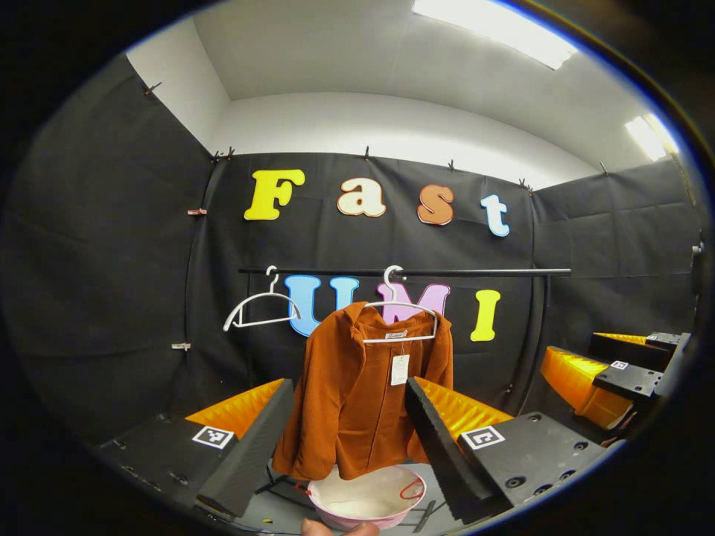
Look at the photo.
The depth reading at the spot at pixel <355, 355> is 460 millimetres.
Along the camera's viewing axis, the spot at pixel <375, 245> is 1138 millimetres out.
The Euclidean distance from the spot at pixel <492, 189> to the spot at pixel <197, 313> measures 1787 millimetres.
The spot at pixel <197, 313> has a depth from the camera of 979 millimetres.
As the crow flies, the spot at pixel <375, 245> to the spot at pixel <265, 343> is 755 millimetres.
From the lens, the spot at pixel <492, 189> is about 1168 millimetres away.
